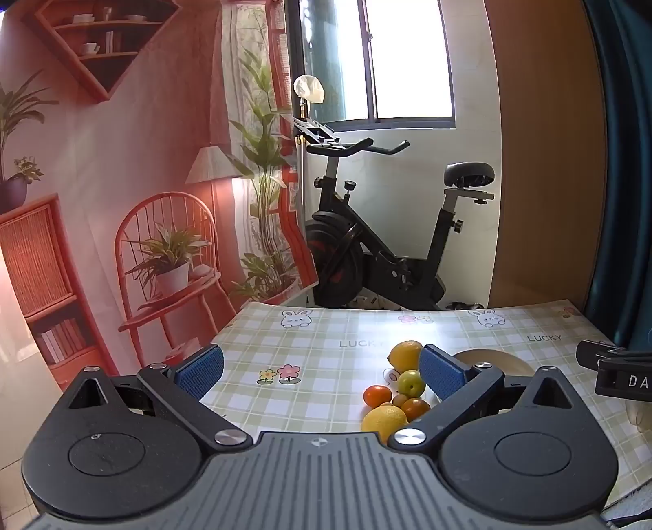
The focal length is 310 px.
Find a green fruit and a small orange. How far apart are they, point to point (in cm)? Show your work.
Green fruit: pixel (410, 383), depth ≈ 42.3 cm
Small orange: pixel (377, 396), depth ≈ 41.5 cm
Difference across the image ≈ 5.3 cm
Depth difference = 42.3 - 41.5 = 0.8 cm
Distance = √(difference across the image² + depth difference²) = √(5.3² + 0.8²) = 5.4 cm
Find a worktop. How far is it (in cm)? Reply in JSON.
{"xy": [310, 351], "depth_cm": 57.8}
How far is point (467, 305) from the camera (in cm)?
140.3
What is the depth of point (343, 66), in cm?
149.1
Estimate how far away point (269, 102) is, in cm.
110.7
